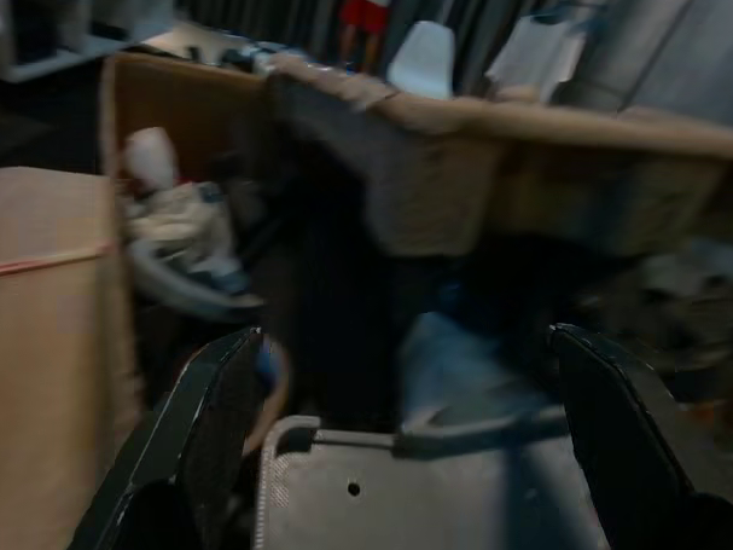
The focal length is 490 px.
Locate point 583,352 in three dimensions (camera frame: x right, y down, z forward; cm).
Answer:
(4.1, 1.5, 9.2)

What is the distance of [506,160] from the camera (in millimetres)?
172

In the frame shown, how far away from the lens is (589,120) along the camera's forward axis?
16.4 centimetres

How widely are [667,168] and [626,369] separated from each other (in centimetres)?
13.2

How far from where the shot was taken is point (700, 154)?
0.177 metres

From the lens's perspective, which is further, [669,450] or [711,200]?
[711,200]

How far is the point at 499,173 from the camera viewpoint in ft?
0.577

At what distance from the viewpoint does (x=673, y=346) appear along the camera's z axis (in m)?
0.181

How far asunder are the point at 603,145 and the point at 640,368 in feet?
0.366

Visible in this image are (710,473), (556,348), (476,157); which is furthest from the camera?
(476,157)

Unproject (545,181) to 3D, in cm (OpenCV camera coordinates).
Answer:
(6.6, -3.4, 17.9)

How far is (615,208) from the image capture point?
18.9 cm

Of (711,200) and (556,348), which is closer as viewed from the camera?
(556,348)

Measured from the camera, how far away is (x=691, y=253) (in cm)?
20.1

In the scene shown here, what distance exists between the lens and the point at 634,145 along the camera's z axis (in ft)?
0.554

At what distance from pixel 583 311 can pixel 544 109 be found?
3.35 inches

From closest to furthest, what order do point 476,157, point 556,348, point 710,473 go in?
point 710,473 < point 556,348 < point 476,157

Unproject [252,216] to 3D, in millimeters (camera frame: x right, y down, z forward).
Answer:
(-67, -34, 286)

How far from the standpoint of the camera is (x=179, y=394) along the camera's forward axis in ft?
0.254

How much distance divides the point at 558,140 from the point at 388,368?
116 mm

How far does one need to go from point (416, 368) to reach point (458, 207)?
0.070 meters

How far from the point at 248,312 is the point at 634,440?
0.167 metres

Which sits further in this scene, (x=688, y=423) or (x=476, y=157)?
(x=476, y=157)
